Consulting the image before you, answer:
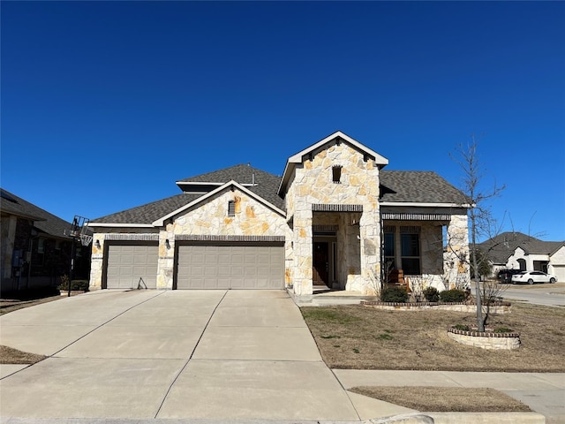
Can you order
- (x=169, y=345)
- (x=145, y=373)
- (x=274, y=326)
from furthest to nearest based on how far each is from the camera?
1. (x=274, y=326)
2. (x=169, y=345)
3. (x=145, y=373)

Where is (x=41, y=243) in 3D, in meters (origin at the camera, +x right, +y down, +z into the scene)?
(-14.15, 1.84, 22.14)

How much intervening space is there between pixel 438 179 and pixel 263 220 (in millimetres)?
9378

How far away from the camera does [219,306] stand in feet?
43.0

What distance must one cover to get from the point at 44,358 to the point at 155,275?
11.3 m

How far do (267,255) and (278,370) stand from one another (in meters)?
11.2

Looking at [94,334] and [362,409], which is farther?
[94,334]

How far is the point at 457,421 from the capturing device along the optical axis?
5020 mm

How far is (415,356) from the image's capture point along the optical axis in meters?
8.15

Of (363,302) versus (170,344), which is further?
(363,302)

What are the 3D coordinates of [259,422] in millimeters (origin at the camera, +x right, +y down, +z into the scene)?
(-290, 2709, 4844)

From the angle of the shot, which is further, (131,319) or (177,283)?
(177,283)

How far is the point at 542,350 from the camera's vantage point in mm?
8953

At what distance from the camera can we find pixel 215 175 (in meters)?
25.0

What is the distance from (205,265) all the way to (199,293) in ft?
6.46

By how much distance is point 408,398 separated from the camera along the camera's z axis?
5.63 meters

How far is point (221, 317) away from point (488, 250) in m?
7.76

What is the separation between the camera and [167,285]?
17.4 metres

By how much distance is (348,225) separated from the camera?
17156mm

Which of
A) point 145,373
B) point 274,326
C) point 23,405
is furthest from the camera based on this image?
point 274,326

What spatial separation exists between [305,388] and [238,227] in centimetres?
1235

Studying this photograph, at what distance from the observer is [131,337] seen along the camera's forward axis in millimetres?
9203

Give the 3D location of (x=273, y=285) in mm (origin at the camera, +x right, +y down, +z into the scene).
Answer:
(-443, 3519, 17969)
